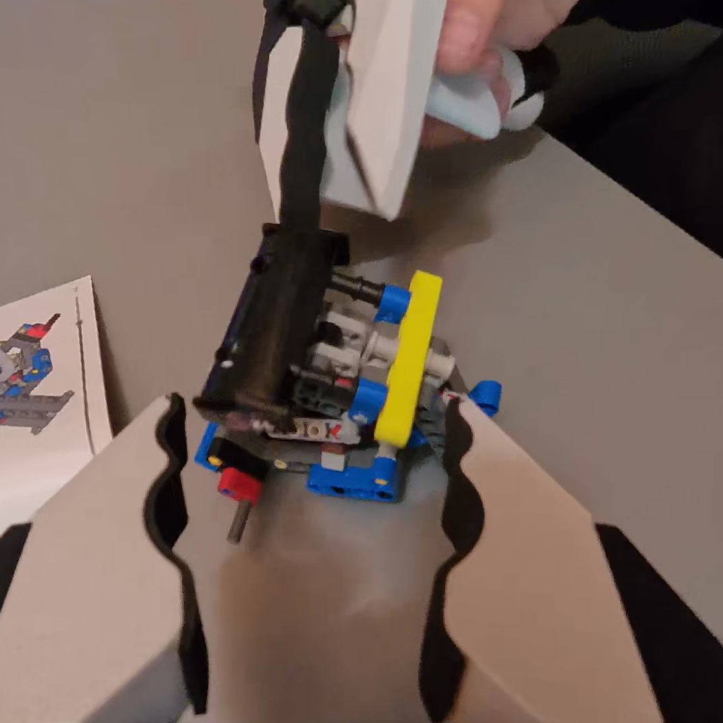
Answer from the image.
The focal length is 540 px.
depth reading for the surface at (99, 233) = 28.3 centimeters
distance from camera to the surface at (229, 388) = 13.6 centimeters
camera-nearest of the surface at (280, 370) and the grey table at (650, 369) = the surface at (280, 370)
the small brick model at (336, 383) or the surface at (685, 487) in front = the small brick model at (336, 383)
estimated depth of the surface at (713, 608) = 16.8 centimeters
3D distance between the grey table at (650, 369) and the small brick model at (336, 383) = 14.3 centimeters
depth of the surface at (679, 41) = 37.3 centimeters
